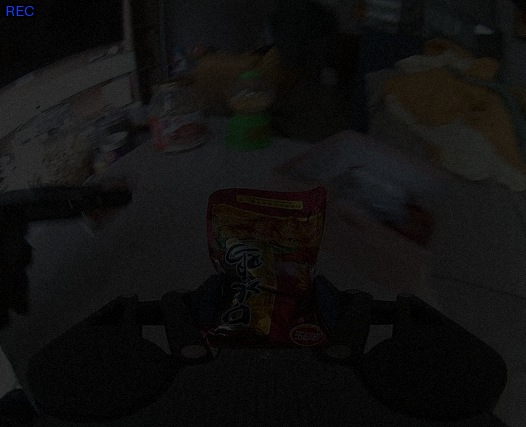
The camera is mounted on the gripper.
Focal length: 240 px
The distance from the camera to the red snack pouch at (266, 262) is 12.5 centimeters.
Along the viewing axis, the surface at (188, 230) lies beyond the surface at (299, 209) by 16.6 centimeters.
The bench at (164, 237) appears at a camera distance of 28.6 centimeters.
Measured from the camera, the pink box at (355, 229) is 23.2 centimeters away.
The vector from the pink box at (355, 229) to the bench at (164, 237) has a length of 22.2 centimeters.
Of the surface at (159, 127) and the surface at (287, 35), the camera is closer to the surface at (159, 127).
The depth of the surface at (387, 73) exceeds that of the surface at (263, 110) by 64.5 centimeters.
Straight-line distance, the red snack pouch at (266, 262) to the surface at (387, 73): 144.3 centimeters.
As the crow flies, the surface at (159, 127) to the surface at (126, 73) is 207.8 centimeters.
